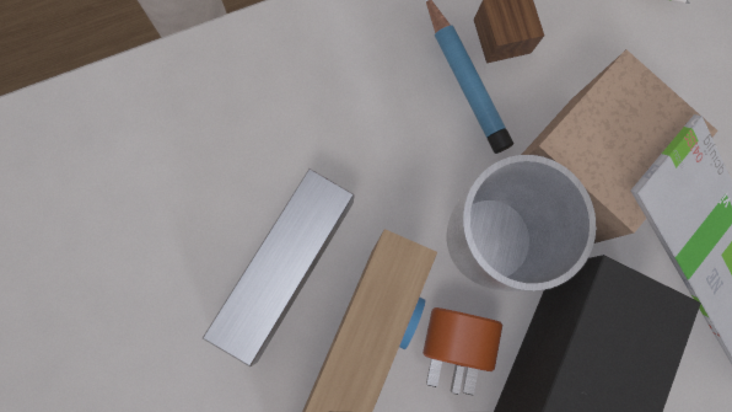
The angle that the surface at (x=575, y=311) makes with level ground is 89 degrees.
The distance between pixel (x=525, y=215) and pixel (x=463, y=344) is 9 centimeters.
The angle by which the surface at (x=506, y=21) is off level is 0 degrees.
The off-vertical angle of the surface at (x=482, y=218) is 90 degrees.
